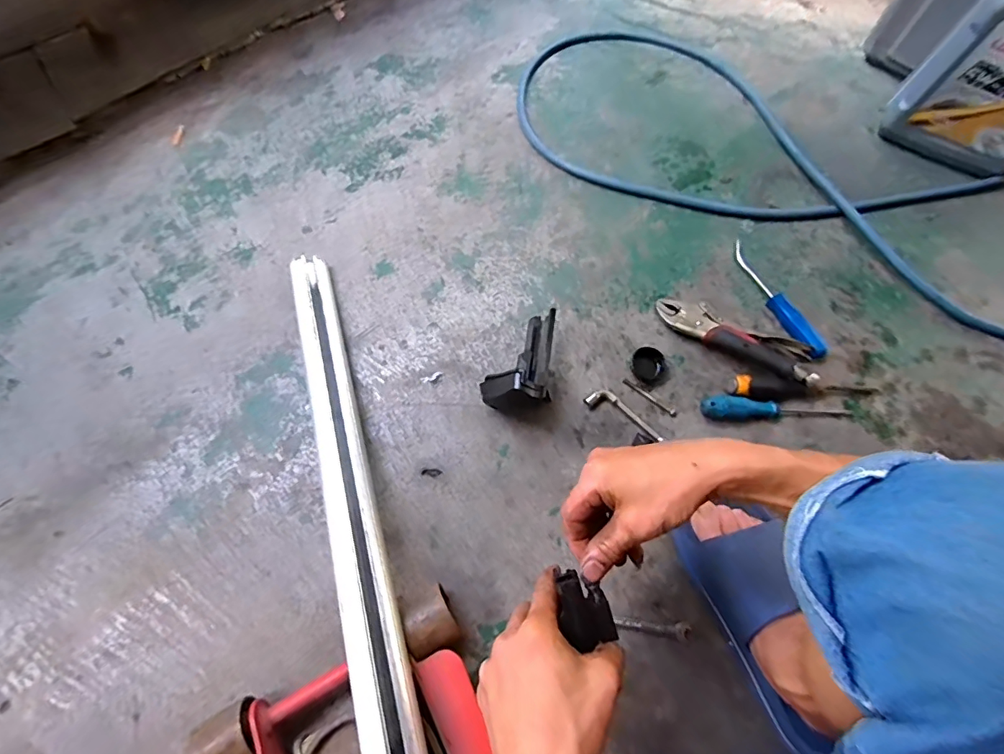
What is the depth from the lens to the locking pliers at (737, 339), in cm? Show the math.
Edges: (656, 309), (819, 375)
Real size across the line of sight ≈ 23.8 cm
Size in pixels = √((819 − 656)² + (375 − 309)²) = 176 px
Focal length ≈ 490 px
Depth = focal length × real size ÷ size in pixels = 490 × 23.8 ÷ 176 = 66.3 cm
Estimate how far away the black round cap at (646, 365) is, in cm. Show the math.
Edges: (648, 346), (648, 384)
Real size across the line of sight ≈ 5.2 cm
Size in pixels = 384 − 346 = 38 px
Depth = focal length × real size ÷ size in pixels = 490 × 5.2 ÷ 38 = 67.1 cm
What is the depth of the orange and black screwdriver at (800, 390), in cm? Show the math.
Edges: (729, 383), (877, 393)
Real size across the line of sight ≈ 19.2 cm
Size in pixels = √((877 − 729)² + (393 − 383)²) = 148 px
Depth = focal length × real size ÷ size in pixels = 490 × 19.2 ÷ 148 = 63.6 cm
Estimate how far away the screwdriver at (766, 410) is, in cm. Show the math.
Edges: (700, 406), (850, 413)
Real size across the line of sight ≈ 19.4 cm
Size in pixels = √((850 − 700)² + (413 − 406)²) = 150 px
Depth = focal length × real size ÷ size in pixels = 490 × 19.4 ÷ 150 = 63.4 cm
